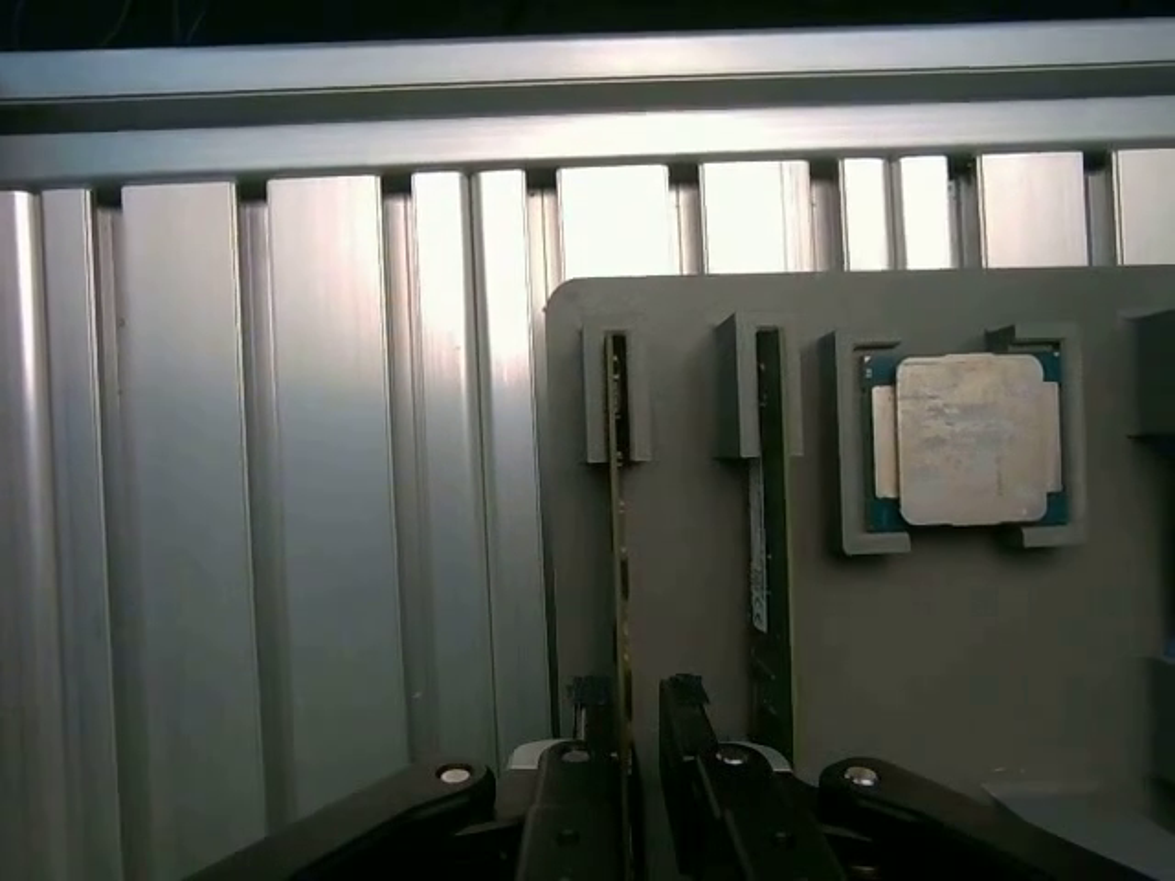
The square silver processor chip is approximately 4 cm in width.
